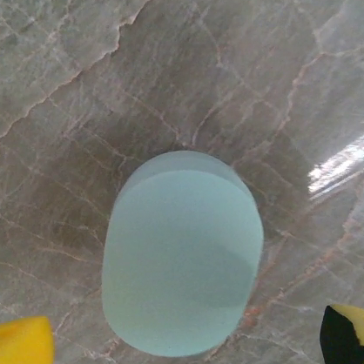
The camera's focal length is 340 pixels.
Can I get the width of the oval case located at (x=181, y=252), in mm? A rough figure will do.
I'd say 39 millimetres.

Give me the longest visible dimension of the oval case located at (x=181, y=252). Measure in mm. A rough figure will do.
Best guess, 59 millimetres.

Checking: how far is the oval case located at (x=181, y=252) from my camera right now, in mm? A rough figure will do.
86 millimetres from the camera.

